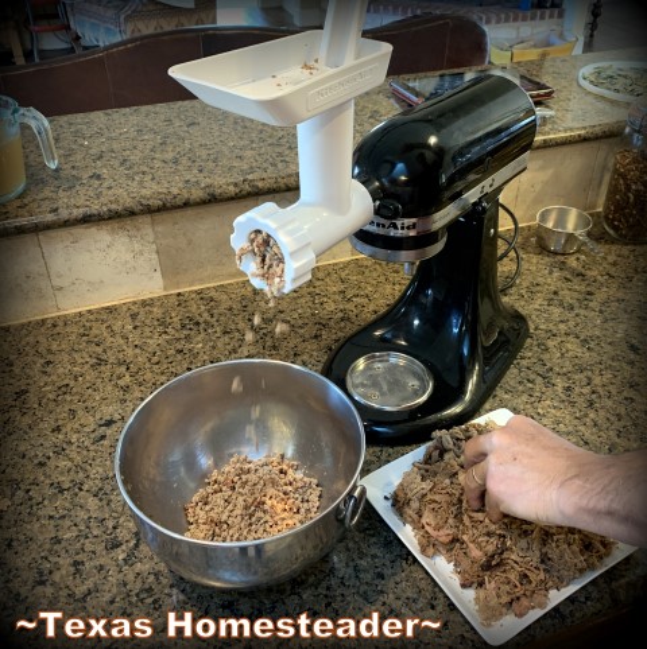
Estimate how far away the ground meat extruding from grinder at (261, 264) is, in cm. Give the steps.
Endpoints: (237, 249), (281, 293)
Actual span ≈ 5.4 cm
Span in the image = √((281 − 237)² + (293 − 249)²) = 62 px
Focal length ≈ 670 px
Distance = focal length × actual span / span in the image = 670 × 5.4 / 62 = 58.4 cm
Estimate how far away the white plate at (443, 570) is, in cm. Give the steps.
Endpoints: (420, 445), (554, 607)
Actual span ≈ 21.3 cm
Span in the image = √((554 − 420)² + (607 − 445)²) = 210 px
Distance = focal length × actual span / span in the image = 670 × 21.3 / 210 = 68.0 cm
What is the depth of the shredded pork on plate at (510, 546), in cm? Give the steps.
Endpoints: (435, 433), (580, 576)
Actual span ≈ 20.4 cm
Span in the image = √((580 − 435)² + (576 − 433)²) = 204 px
Distance = focal length × actual span / span in the image = 670 × 20.4 / 204 = 67.0 cm
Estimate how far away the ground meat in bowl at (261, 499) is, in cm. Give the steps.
Endpoints: (185, 506), (320, 506)
Actual span ≈ 15.3 cm
Span in the image = 320 − 185 = 135 px
Distance = focal length × actual span / span in the image = 670 × 15.3 / 135 = 75.9 cm
